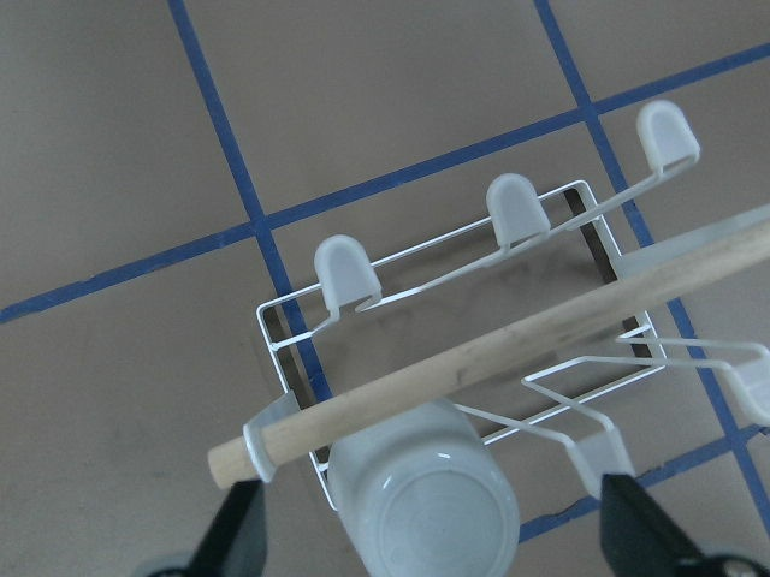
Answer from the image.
Prompt: Point to a wooden dowel.
Response: (505,349)

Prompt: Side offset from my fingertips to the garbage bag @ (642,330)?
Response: I don't see the garbage bag anywhere in the frame.

